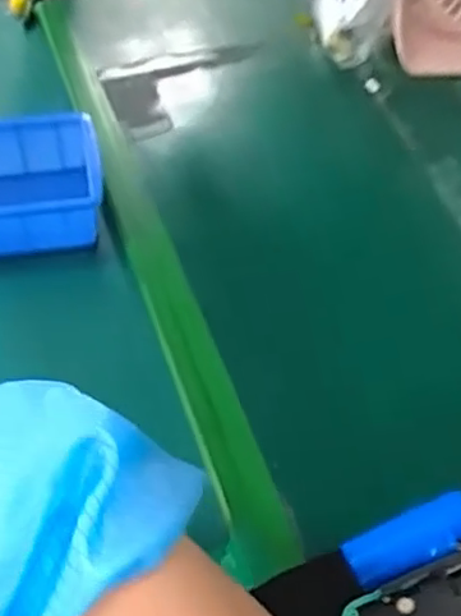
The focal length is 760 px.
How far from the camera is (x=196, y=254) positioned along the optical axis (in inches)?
28.14

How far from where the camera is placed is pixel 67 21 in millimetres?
709

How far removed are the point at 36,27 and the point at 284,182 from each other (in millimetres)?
270

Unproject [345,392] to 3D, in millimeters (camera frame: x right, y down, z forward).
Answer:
(114, 85, 760)

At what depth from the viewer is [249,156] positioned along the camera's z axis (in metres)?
0.682

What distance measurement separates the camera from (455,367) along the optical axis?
28.99 inches

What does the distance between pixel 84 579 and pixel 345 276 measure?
0.518 metres

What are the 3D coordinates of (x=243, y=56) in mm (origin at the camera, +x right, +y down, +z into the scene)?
(11, -219, 686)

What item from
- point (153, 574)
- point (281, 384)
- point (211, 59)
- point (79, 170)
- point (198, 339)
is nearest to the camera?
point (153, 574)

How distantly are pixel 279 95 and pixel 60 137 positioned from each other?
201mm

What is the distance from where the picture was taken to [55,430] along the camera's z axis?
0.871ft

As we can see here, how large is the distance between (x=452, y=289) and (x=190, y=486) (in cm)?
47.1

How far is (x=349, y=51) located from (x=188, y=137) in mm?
160

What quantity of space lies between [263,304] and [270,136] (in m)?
0.157

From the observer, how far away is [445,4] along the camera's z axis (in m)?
0.632

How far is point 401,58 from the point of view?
676mm

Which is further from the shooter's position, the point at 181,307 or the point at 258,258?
the point at 258,258

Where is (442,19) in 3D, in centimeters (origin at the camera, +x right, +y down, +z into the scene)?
(17.1, -23.2, 64.5)

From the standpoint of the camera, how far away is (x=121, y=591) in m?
0.257

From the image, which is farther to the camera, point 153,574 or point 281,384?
point 281,384

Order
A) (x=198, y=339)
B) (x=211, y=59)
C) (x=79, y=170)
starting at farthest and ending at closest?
1. (x=211, y=59)
2. (x=79, y=170)
3. (x=198, y=339)

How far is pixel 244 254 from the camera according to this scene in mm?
710

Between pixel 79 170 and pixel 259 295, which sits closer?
pixel 79 170
